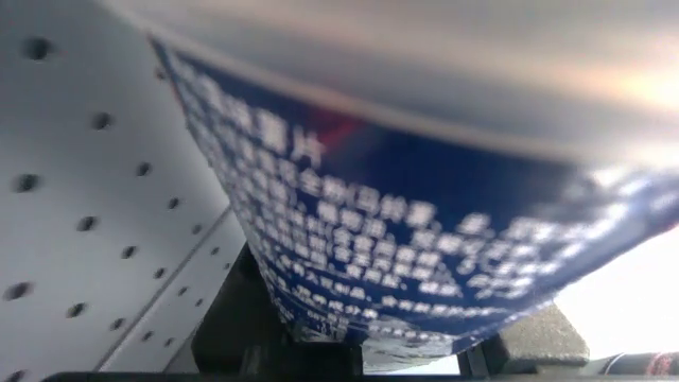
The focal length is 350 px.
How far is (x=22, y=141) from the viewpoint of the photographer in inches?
3.42

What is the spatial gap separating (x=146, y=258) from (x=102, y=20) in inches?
3.54

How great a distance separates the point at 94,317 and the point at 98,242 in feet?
0.112

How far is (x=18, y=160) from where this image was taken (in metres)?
0.088

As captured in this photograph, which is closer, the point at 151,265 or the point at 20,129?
the point at 20,129

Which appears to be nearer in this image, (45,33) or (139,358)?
(45,33)

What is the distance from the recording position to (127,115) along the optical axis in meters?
0.110

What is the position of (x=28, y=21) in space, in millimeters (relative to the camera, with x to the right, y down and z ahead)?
(-71, -40, 78)

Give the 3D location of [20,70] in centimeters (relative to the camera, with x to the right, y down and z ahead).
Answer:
(-7.5, -2.9, 8.0)

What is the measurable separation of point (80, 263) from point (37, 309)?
0.055ft

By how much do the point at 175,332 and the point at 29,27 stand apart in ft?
0.506

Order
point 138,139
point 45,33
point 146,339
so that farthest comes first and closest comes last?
point 146,339, point 138,139, point 45,33

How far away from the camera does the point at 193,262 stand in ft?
0.565

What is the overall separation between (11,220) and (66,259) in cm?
2.3

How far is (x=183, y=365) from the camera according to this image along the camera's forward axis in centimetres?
18.9

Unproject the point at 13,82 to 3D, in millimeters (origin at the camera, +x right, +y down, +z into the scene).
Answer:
(-77, -27, 80)

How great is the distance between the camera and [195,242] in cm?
16.7

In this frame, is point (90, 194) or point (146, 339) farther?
point (146, 339)

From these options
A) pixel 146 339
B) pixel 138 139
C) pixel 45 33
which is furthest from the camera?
pixel 146 339

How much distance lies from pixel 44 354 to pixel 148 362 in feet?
0.204

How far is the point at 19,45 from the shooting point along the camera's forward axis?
7.8 centimetres

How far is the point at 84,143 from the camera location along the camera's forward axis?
0.330 feet

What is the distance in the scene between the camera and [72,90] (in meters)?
0.092
